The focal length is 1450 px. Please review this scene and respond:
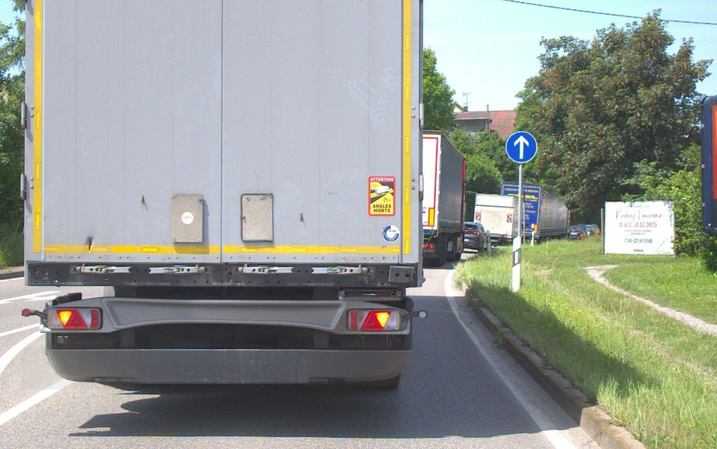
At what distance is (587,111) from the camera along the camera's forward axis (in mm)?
52988

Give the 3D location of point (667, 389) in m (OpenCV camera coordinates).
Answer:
(2.20, 1.17, 10.34)

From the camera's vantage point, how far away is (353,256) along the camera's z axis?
30.0 ft

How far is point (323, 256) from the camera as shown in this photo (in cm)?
913

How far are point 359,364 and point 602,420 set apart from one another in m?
1.68

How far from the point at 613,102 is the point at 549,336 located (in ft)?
127

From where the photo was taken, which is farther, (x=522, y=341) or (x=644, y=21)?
(x=644, y=21)

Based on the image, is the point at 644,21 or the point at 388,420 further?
the point at 644,21

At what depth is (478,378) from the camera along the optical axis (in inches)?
515

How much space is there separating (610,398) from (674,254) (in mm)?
38340

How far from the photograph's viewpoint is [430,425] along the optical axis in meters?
9.85

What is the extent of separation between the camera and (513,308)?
19.1m

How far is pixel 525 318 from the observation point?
17921mm

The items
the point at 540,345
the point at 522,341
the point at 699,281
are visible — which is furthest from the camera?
the point at 699,281

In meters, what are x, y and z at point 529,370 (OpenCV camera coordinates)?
(1.64, 1.38, 13.89)

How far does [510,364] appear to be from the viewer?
46.8 ft

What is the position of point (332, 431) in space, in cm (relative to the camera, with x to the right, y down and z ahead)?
(-18, 137, 964)

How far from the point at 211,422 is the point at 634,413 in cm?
292

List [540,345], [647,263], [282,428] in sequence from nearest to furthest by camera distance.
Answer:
[282,428] → [540,345] → [647,263]

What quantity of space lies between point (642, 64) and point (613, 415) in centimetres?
4366

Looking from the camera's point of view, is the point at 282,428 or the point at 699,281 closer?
the point at 282,428

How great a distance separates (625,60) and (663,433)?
46159 mm

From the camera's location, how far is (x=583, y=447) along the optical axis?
9205 mm
